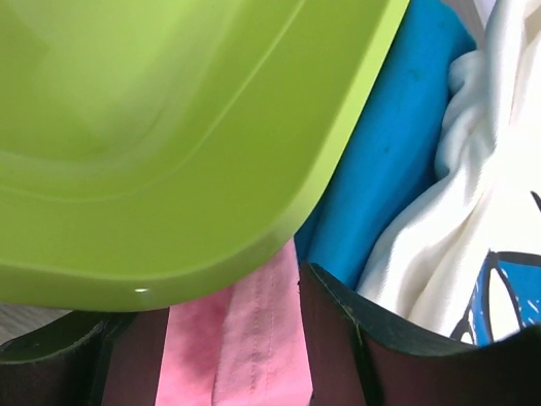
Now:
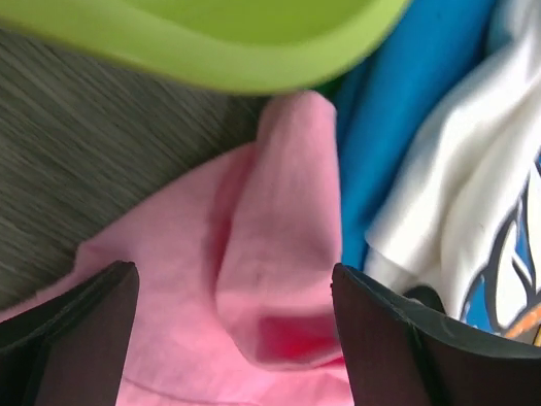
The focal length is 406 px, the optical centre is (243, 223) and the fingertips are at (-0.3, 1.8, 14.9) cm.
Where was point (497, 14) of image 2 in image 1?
[439, 148]
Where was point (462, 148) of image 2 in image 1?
[415, 263]
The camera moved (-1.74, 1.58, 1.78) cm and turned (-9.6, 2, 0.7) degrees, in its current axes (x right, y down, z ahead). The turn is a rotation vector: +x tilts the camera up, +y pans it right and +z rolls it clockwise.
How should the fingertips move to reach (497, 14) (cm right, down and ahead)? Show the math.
In image 1: (439, 148)
Lens distortion: small
Corrected for the turn = (439, 148) rotated by (9.6, -2, -0.7) degrees = (429, 74)
Shift in x = 429 − 497 = -68 px
Pixels from centre = 429 − 243 = 186 px
Depth = (focal length × move right − pixels from centre × move ahead) ÷ shift = (406 × (-1.74) − 186 × 1.78) ÷ (-68) = (-706.44 − 331.08) ÷ (-68) = -1037.52 ÷ (-68) = 15.3 cm
Right of the camera ≈ 9.7 cm
Down from the camera ≈ -8.0 cm
From the fingertips = (right, down, depth) − fingertips = (9.7, -8.0, 15.3) − (-0.3, 1.8, 14.9) = (10.0, -9.8, 0.4) cm
Would closing now pinch that exact spot? no
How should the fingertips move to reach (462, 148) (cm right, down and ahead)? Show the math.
In image 1: (415, 263)
Lens distortion: small
Corrected for the turn = (415, 263) rotated by (9.6, -2, -0.7) degrees = (398, 193)
Shift in x = 398 − 462 = -64 px
Pixels from centre = 398 − 243 = 155 px
Depth = (focal length × move right − pixels from centre × move ahead) ÷ shift = (406 × (-1.74) − 155 × 1.78) ÷ (-64) = (-706.44 − 275.9) ÷ (-64) = -982.34 ÷ (-64) = 15.3 cm
Right of the camera = (x − centre x) × depth ÷ focal length = (462 − 243) × 15.3 ÷ 406 = 8.3 cm
Down from the camera = (y − centre y) × depth ÷ focal length = (148 − 223) × 15.3 ÷ 406 = -2.8 cm
From the fingertips = (right, down, depth) − fingertips = (8.3, -2.8, 15.3) − (-0.3, 1.8, 14.9) = (8.6, -4.6, 0.4) cm
Would closing now pinch that exact spot? no
